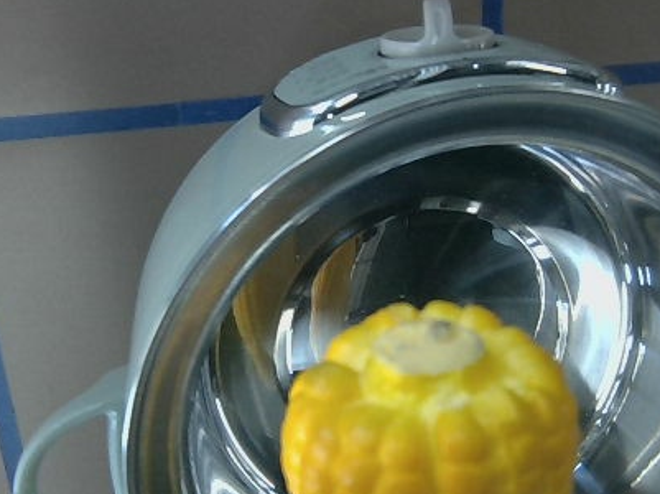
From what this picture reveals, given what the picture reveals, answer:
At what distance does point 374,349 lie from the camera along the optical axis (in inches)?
4.96

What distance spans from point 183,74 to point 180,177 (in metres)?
0.044

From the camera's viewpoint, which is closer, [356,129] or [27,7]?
[356,129]

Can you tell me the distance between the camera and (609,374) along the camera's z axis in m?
0.331

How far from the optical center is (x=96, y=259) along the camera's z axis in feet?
1.140

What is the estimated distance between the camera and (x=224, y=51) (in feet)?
1.084

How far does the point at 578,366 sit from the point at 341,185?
0.564 feet

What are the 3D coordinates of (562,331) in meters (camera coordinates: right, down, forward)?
(0.105, 0.038, 0.339)

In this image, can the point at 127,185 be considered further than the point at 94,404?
Yes

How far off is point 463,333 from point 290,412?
0.032 m

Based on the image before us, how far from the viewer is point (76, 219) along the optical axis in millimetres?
342

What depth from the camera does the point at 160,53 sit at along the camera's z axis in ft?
1.073

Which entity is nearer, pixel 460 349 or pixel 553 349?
pixel 460 349

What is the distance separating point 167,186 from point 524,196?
15.6cm

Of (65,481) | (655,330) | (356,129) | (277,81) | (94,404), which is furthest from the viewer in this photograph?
(65,481)

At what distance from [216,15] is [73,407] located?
0.566 feet

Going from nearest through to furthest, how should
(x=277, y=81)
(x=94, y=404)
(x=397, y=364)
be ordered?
(x=397, y=364) < (x=94, y=404) < (x=277, y=81)

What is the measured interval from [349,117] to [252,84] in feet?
0.391

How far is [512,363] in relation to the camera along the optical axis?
0.406 feet

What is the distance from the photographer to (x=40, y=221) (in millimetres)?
340

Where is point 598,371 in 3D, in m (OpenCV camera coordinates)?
(0.120, 0.056, 0.334)

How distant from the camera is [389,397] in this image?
0.398 feet

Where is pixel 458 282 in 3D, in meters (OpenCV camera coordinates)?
(0.056, 0.016, 0.332)
